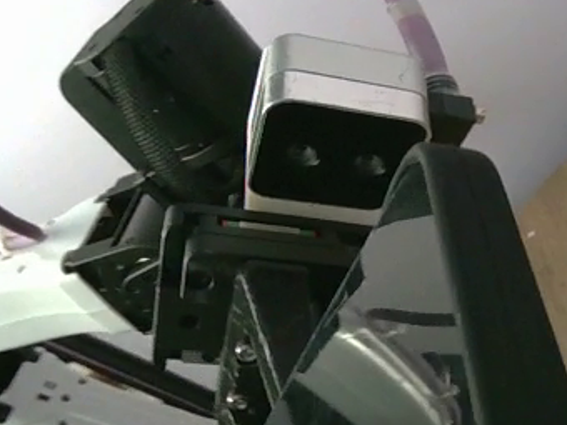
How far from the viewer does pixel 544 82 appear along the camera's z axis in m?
0.658

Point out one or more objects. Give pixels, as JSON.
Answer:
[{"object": "glossy screen", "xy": [391, 344]}]

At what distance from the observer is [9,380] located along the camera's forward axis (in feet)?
1.575

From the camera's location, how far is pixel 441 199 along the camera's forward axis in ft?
0.302

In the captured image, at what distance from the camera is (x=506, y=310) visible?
80mm

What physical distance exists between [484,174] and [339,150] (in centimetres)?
7.6

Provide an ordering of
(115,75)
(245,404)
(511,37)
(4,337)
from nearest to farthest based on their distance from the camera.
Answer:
(245,404) → (115,75) → (4,337) → (511,37)

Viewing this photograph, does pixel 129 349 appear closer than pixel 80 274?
No

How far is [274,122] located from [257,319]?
54 millimetres

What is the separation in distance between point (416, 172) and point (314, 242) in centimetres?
10.1

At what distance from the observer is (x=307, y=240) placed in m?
0.199

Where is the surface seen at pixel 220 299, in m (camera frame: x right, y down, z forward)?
(-0.019, 0.027, 0.209)

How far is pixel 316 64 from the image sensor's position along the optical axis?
0.531 ft

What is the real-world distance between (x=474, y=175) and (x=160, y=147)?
0.185m

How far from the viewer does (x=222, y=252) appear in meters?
0.192

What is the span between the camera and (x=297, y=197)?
0.626 feet

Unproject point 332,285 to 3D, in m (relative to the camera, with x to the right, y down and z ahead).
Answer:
(0.015, 0.022, 0.197)

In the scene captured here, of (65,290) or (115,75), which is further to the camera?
(65,290)
